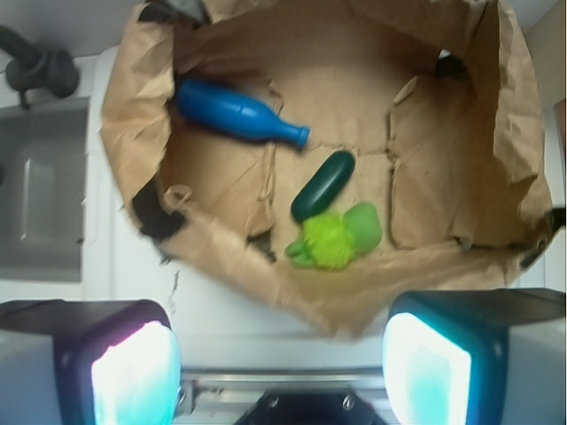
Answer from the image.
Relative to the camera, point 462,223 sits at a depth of 0.225 m.
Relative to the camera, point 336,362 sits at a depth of 0.239 m.
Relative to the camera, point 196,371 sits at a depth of 0.243 m.
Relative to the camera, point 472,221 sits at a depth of 0.219 m.
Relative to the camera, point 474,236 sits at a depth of 0.211 m.
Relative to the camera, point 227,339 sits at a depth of 0.244 m.
